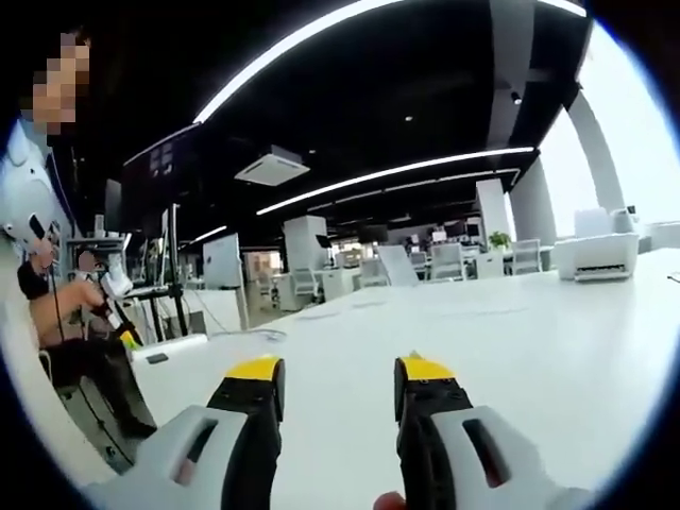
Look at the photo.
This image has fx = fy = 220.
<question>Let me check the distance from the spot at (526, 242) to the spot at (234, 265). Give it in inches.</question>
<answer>145.9 inches</answer>
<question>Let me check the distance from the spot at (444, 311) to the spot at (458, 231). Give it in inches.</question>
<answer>206.3 inches</answer>
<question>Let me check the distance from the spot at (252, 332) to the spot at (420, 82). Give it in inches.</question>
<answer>111.0 inches</answer>
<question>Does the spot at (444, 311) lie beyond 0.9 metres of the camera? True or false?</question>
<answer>false</answer>
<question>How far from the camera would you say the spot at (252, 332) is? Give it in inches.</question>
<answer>21.9 inches</answer>
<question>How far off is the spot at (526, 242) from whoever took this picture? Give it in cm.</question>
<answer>223.3 centimetres</answer>
